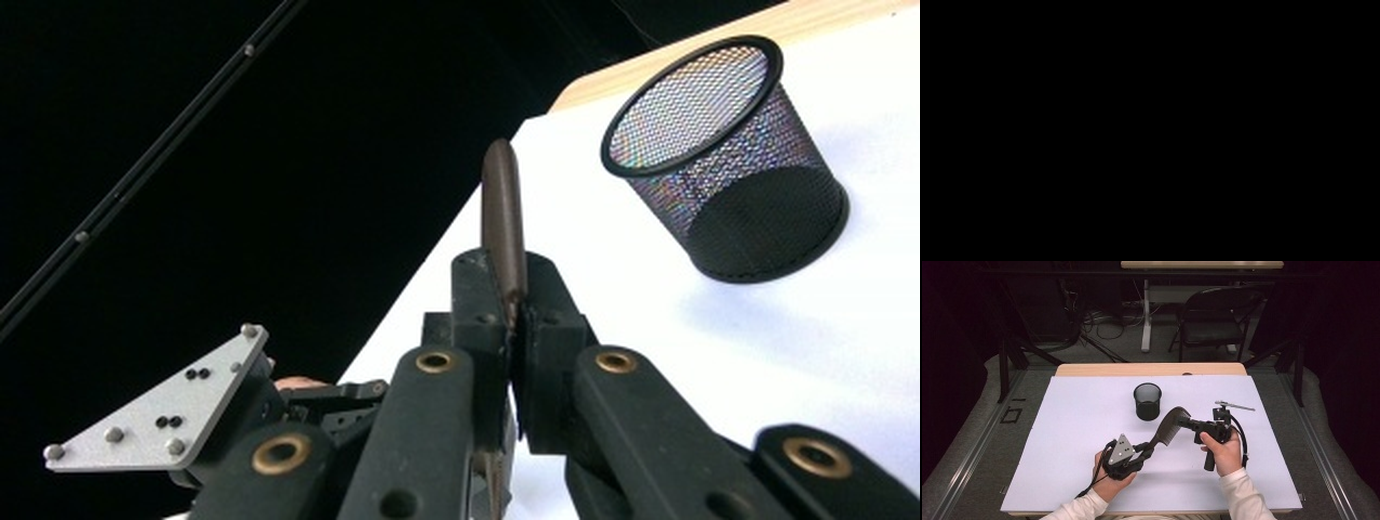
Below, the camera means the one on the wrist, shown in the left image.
How far away from the viewer does the cup at 725,163 sit?
Options: 1253 mm | 377 mm | 688 mm | 207 mm
207 mm

The cup at 725,163: how long?
Options: 268 mm | 1197 mm | 566 mm | 127 mm
127 mm

